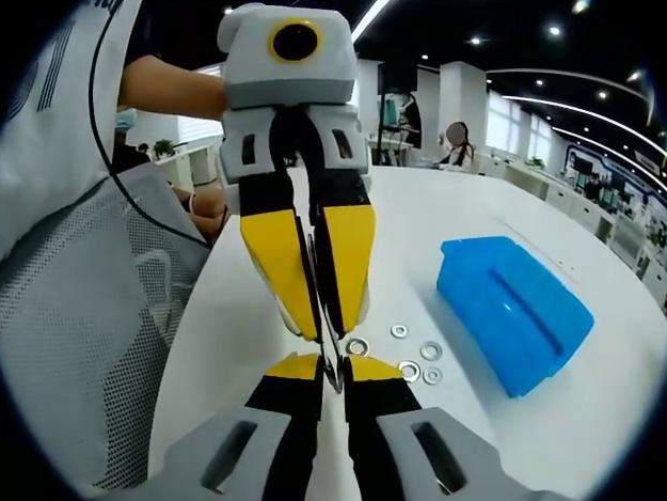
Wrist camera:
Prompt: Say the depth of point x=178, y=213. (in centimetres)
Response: 25.4 centimetres

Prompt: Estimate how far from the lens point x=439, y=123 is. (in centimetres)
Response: 377.6 centimetres

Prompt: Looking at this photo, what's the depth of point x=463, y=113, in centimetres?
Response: 302.9 centimetres

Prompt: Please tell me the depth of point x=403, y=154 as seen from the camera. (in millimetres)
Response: 2191 millimetres

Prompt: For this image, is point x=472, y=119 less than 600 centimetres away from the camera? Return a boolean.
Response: True

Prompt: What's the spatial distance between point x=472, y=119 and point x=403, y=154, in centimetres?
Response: 247.9 centimetres

